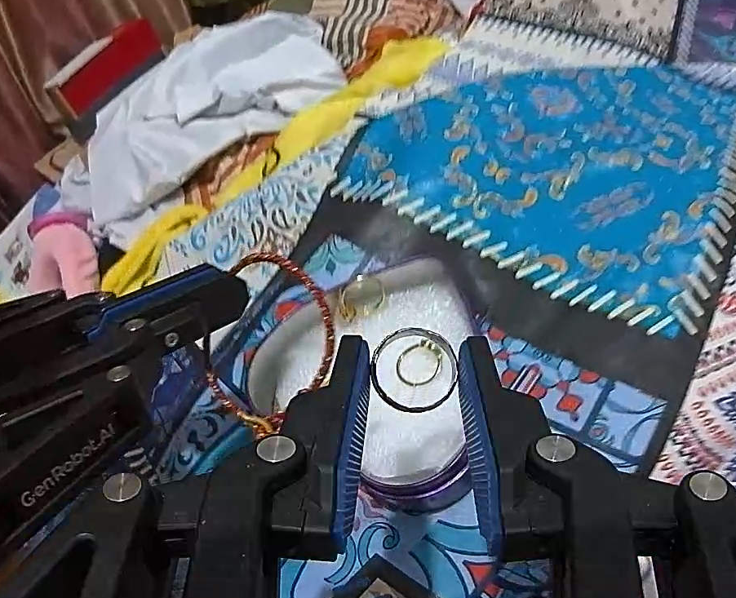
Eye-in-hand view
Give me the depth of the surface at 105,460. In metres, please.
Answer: It's about 0.11 metres away.
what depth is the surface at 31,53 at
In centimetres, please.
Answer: The camera is 121 centimetres from the surface at 31,53.
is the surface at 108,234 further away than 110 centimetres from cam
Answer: Nope
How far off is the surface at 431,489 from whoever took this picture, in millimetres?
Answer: I'd say 163 millimetres.
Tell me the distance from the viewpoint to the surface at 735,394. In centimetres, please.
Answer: Somewhere near 17 centimetres.
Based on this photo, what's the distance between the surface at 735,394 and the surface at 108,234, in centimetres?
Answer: Best guess: 66 centimetres.
